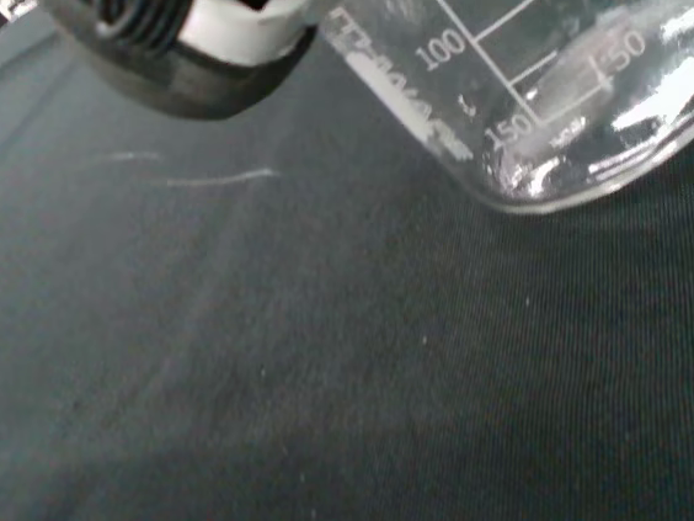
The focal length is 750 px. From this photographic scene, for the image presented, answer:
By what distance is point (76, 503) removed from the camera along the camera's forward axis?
6.72 inches

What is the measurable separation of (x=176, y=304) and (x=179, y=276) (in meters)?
0.012

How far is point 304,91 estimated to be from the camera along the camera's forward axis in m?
0.246

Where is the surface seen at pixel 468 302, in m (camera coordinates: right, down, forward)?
(0.023, 0.008, 0.142)

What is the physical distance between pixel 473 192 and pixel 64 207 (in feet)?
0.654

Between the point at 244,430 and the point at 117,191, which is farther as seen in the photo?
the point at 117,191

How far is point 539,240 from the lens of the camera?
0.463 ft

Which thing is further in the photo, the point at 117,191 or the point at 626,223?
the point at 117,191

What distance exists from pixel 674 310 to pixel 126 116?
0.275 metres

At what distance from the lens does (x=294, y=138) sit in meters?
0.229

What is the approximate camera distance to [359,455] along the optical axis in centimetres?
13.2

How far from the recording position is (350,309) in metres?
0.160

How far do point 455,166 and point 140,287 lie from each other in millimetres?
107

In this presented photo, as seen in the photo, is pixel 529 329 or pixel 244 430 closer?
pixel 529 329

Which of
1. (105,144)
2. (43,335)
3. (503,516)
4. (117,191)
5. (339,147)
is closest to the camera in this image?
(503,516)

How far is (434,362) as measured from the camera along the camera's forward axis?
0.136m

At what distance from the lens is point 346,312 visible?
16.0 cm

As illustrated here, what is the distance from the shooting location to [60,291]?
0.827ft

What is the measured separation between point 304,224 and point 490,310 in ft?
0.229

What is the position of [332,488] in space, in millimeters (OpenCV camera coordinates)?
(-2, 40, 131)

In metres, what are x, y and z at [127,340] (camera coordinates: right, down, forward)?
(-0.059, 0.022, 0.206)

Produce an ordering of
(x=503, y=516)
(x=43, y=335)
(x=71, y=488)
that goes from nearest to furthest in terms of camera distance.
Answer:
(x=503, y=516), (x=71, y=488), (x=43, y=335)

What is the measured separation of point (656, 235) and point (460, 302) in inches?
1.44
